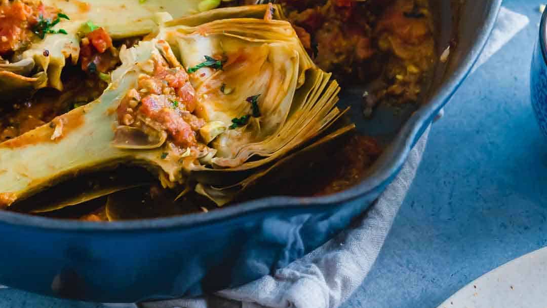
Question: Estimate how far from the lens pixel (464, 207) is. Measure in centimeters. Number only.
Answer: 51.4

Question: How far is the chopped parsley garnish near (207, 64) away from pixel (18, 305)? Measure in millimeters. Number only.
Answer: 120

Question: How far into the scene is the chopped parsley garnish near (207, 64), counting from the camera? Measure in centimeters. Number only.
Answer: 49.2

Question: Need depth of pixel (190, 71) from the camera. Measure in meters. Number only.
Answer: 0.488

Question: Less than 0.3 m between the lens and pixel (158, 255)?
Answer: No

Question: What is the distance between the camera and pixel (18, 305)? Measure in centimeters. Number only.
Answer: 47.9

